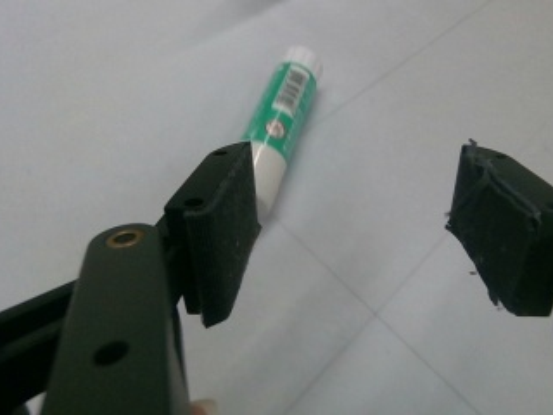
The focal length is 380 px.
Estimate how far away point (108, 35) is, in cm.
22.9
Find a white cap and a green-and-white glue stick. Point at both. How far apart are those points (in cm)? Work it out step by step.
White cap: at (301, 56), depth: about 20.1 cm
Green-and-white glue stick: at (277, 120), depth: about 17.7 cm
Offset in the image plane: about 4.1 cm
Depth offset = 20.1 - 17.7 = 2.4 cm
Total distance = sqrt(offset in the image plane^2 + depth offset^2) = sqrt(4.1^2 + 2.4^2) = 4.8 cm
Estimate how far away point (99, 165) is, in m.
0.184
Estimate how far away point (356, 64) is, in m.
0.236
